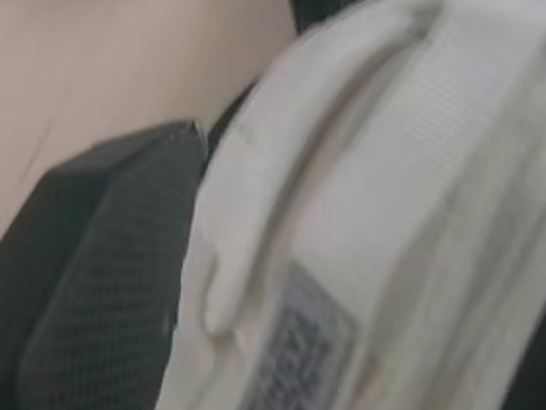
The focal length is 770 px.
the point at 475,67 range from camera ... 0.111 m
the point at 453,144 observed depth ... 0.105 m
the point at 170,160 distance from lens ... 0.092 m
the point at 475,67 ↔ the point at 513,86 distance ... 0.008 m
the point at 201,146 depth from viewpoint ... 0.099 m
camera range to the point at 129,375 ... 0.080 m
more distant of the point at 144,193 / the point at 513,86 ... the point at 513,86
